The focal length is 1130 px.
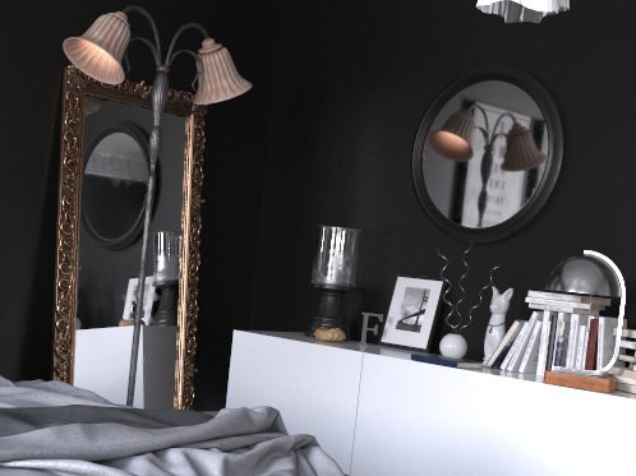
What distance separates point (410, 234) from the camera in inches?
247

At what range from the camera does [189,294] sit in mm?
6466

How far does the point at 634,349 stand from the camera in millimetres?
5019

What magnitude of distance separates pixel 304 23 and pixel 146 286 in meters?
1.91

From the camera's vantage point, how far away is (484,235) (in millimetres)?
5896

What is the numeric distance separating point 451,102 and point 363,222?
2.80 feet

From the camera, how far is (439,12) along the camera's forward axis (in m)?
6.29

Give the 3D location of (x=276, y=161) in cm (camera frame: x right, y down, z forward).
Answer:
(-26, -47, 701)

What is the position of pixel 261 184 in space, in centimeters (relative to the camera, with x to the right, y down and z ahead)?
(-35, -33, 705)

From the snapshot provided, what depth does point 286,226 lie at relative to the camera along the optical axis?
6903 mm

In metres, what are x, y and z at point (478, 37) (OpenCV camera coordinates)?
(0.83, -1.04, 6.11)

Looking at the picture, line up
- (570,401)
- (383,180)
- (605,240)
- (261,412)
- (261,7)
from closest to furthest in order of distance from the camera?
1. (261,412)
2. (570,401)
3. (605,240)
4. (383,180)
5. (261,7)

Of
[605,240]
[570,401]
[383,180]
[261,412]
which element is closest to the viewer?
[261,412]

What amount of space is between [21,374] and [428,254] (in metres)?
2.27

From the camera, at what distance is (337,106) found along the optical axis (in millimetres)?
6714

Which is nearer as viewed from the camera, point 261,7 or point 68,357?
point 68,357

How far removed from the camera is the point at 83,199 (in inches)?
234

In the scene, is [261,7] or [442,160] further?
[261,7]

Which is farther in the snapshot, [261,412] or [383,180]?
[383,180]

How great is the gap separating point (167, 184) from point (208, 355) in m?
1.11

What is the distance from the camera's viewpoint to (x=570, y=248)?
18.5 feet

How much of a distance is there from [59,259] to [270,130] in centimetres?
180

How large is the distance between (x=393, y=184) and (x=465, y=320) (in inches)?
35.6
